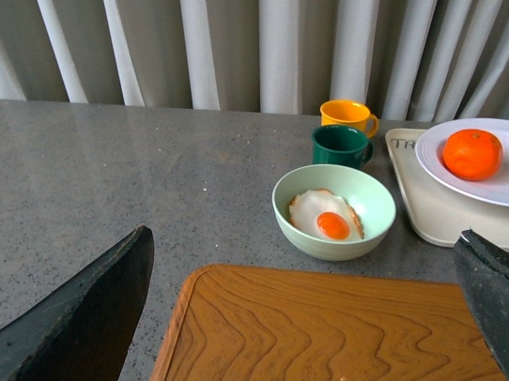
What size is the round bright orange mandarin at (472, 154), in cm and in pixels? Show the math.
Physical span: about 7.2 cm
Opposite edges: (472, 129), (472, 180)
Span in pixels = 180 - 129 = 51 px
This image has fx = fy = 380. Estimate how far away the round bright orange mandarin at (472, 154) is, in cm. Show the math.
Depth = focal length * physical span / span in pixels = 380 * 7.2 / 51 = 53.6 cm
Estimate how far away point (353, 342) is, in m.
0.310
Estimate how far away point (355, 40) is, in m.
0.605
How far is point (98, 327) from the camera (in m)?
0.073
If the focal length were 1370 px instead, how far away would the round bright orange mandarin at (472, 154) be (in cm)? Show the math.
Depth = focal length * physical span / span in pixels = 1370 * 7.2 / 51 = 193.4 cm
